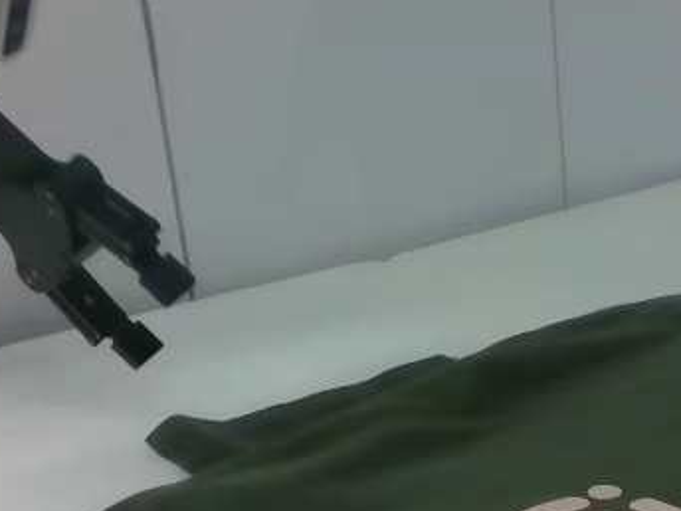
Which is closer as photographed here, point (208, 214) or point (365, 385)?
point (365, 385)

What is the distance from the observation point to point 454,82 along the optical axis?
1056mm

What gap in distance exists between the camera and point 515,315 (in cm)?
77.4

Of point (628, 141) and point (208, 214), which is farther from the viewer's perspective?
point (628, 141)

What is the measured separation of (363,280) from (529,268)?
0.131 m

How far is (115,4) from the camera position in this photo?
908mm

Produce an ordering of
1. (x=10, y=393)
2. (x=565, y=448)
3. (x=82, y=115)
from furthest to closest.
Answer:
(x=82, y=115) > (x=10, y=393) > (x=565, y=448)

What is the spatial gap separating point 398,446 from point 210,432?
105 mm

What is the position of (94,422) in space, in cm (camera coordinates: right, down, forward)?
(-13.7, 9.3, 67.1)

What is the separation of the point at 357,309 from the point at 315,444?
0.966ft

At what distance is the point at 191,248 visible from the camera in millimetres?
954

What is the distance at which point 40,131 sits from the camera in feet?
2.925

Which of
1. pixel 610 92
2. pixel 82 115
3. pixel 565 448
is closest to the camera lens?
pixel 565 448

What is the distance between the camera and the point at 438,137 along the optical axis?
105.4 cm

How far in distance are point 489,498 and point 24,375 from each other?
0.402m

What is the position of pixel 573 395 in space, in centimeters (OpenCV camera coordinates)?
(11.6, 7.0, 59.4)

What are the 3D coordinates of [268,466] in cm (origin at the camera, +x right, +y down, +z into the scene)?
(-3.2, 9.4, 53.5)

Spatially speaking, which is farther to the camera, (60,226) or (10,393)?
(10,393)

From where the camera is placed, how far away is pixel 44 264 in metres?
0.597

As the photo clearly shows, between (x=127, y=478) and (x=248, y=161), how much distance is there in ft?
1.412

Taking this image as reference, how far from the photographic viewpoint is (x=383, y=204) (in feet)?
3.393

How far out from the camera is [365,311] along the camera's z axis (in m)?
0.837

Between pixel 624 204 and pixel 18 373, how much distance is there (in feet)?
1.892
